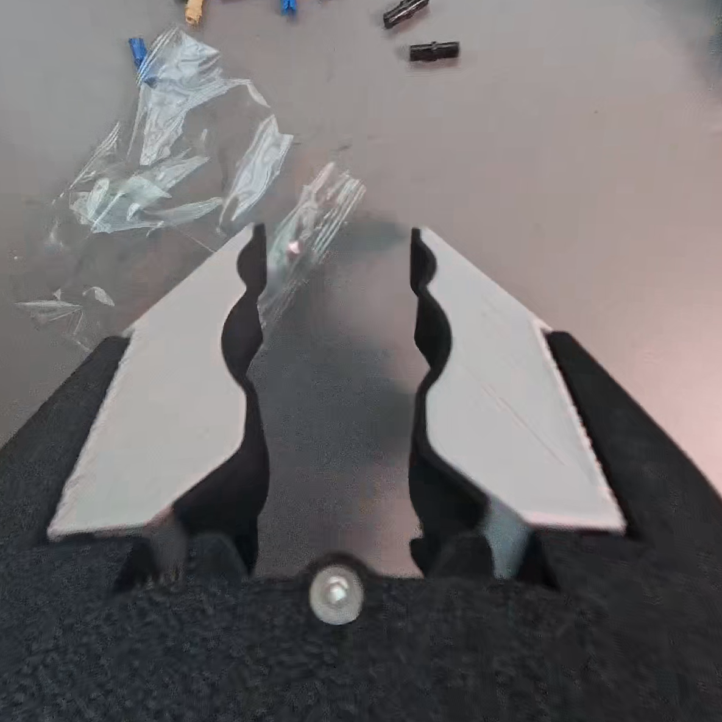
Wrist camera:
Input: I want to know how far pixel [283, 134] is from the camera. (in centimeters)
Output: 15.6
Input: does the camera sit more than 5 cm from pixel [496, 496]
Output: Yes
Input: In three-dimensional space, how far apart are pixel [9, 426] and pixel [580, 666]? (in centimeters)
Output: 18.6
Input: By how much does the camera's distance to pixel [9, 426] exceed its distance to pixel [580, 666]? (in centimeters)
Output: 11.9
